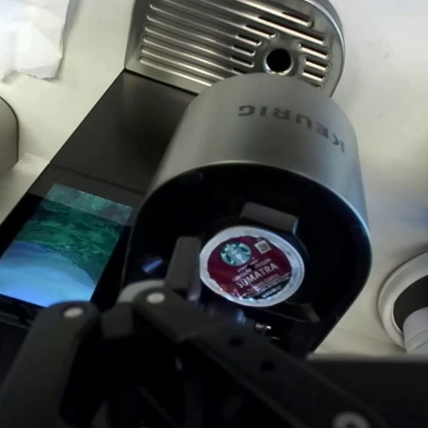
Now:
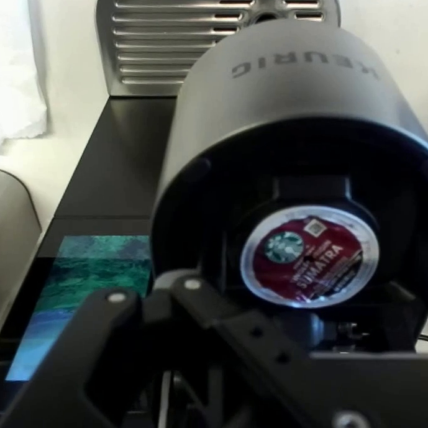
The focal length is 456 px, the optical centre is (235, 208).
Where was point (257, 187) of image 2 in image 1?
[230, 204]
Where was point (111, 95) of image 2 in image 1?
[125, 69]
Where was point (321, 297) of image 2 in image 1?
[250, 298]
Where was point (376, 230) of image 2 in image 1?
[305, 262]
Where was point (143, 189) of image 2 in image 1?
[136, 167]
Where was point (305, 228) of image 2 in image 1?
[255, 245]
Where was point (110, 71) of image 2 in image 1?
[131, 47]
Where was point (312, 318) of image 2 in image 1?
[238, 312]
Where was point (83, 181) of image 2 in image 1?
[82, 139]
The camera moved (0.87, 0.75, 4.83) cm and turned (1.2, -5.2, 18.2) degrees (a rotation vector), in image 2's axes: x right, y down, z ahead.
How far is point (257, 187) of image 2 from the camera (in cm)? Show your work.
Match in image 1: (230, 204)
Lens distortion: small
Without the rotation = (230, 204) rotated by (-1.2, 5.2, -18.2) degrees = (271, 209)
Parallax in y = 209 - 187 = 22 px
Pixels from centre = 209 - 208 = 1 px
Depth = (focal length * move down - pixels from centre * move ahead) / parallax = (456 * 0.75 - 1 * 4.83) / 22 = (342 - 4.83) / 22 = 337.17 / 22 = 15.3 cm
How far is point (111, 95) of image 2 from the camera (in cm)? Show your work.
Match in image 1: (125, 69)
Lens distortion: small
Without the rotation = (125, 69) rotated by (-1.2, 5.2, -18.2) degrees = (133, 116)
Parallax in x = 133 - 111 = 22 px
Pixels from centre = 133 - 235 = -102 px
Depth = (focal length * move right - pixels from centre * move ahead) / parallax = (456 * 0.87 - (-102) * 4.83) / 22 = (396.72 - (-492.66)) / 22 = 889.38 / 22 = 40.4 cm
